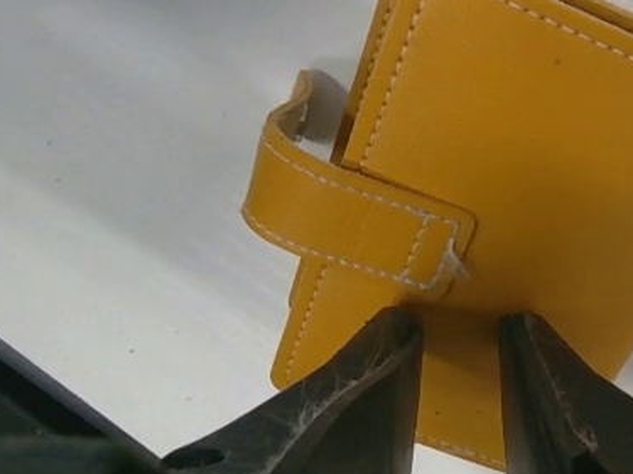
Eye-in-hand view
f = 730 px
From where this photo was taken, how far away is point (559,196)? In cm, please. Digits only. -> 13.1
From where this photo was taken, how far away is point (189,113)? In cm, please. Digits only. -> 20.2
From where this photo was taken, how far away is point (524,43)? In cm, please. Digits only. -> 12.1
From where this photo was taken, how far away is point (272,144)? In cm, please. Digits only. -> 14.1
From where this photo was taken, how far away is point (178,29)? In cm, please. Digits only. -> 19.3
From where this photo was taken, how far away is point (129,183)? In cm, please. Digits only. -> 22.3
